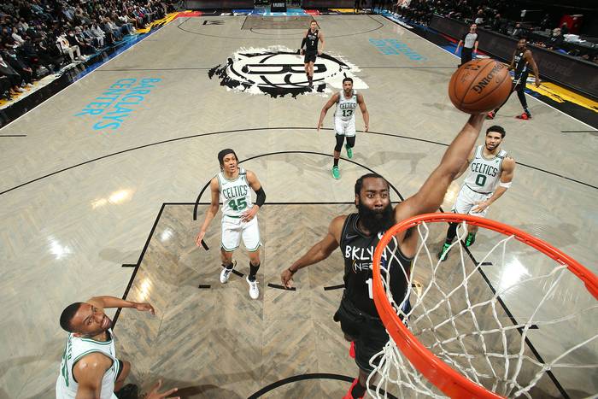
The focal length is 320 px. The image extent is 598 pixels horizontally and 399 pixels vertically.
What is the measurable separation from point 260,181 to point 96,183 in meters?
3.07

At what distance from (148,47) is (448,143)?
13.8 meters

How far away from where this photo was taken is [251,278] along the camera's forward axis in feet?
12.9

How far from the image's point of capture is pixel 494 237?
15.9ft

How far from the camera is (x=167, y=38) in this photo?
639 inches

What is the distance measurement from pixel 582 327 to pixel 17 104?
43.1 feet

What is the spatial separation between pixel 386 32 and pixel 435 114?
10.9 m

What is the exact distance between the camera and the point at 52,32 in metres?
12.5

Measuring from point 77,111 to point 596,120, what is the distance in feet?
45.0

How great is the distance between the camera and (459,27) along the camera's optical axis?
52.2ft

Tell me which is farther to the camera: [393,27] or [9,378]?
[393,27]

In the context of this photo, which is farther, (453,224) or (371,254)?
(453,224)

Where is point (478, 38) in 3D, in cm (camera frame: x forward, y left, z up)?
(1474, -822, 734)

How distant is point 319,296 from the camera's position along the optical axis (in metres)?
3.94

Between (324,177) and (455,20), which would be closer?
(324,177)

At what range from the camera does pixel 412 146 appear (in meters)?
7.10

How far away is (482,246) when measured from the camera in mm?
4688

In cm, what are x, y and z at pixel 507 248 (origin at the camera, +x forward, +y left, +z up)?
(473, -305, -71)

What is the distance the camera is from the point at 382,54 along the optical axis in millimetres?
13453

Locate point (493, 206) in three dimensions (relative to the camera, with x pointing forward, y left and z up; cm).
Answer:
(543, -327, -12)

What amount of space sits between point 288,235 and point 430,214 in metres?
2.90

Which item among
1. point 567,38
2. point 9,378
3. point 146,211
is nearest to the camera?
point 9,378

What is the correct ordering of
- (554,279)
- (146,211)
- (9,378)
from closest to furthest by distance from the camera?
(9,378) → (554,279) → (146,211)
